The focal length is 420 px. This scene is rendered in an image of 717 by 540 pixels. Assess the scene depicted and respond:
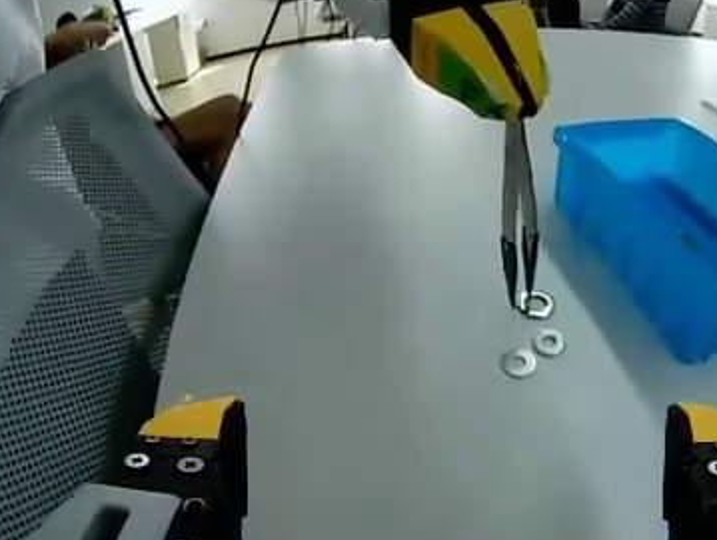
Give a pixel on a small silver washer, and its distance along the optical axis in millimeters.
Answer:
(534, 305), 202 millimeters

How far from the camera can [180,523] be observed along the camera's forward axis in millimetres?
65

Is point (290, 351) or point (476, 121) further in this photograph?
point (476, 121)

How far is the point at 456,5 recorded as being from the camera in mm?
132

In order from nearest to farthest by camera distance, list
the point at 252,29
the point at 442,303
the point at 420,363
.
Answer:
the point at 420,363, the point at 442,303, the point at 252,29

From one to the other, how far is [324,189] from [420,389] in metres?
0.18

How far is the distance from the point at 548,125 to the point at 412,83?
200 mm

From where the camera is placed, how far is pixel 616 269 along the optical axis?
202 millimetres

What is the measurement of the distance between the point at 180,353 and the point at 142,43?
12.112 ft

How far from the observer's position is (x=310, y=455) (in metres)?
0.16

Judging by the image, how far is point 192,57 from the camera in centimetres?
375.4

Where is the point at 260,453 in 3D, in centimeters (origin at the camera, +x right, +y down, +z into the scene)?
(-4.5, 7.8, 16.6)

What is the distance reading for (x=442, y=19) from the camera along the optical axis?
12.7cm

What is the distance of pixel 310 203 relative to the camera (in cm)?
30.4

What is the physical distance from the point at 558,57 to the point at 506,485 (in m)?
0.63

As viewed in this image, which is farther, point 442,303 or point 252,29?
point 252,29

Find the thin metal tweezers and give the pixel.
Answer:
[518,211]

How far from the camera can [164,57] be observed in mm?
3482

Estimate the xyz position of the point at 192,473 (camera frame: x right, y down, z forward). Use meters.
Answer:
(-0.039, 0.045, 0.082)
